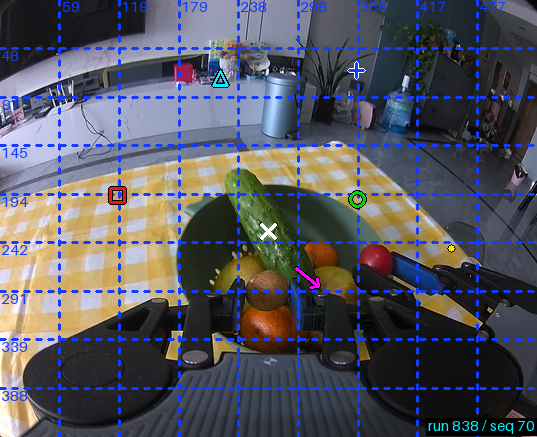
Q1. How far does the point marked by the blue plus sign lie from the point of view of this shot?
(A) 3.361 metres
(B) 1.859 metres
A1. B

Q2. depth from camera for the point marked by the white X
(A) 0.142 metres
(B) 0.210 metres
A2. B

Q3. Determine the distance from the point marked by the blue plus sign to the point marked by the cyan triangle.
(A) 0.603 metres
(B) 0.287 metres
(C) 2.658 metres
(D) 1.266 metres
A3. D

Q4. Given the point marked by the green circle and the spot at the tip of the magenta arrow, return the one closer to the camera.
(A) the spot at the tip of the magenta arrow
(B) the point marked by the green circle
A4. A

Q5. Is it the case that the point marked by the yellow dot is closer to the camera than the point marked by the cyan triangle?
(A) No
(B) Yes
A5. B

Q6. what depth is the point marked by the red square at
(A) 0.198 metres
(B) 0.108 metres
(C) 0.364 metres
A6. C

